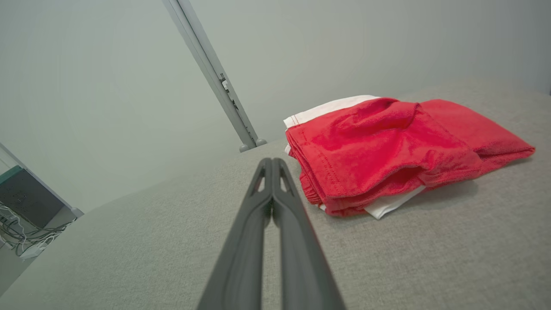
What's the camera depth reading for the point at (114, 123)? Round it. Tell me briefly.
I'd say 31 inches.
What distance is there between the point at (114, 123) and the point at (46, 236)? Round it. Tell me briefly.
I get 59 inches.
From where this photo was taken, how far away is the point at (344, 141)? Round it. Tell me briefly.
9 inches or so.
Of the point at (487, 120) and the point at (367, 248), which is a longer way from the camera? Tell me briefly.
The point at (487, 120) is the more distant one.
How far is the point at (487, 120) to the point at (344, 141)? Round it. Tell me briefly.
Approximately 6 inches.
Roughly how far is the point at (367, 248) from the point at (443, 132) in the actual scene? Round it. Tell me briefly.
About 5 inches, straight-line.
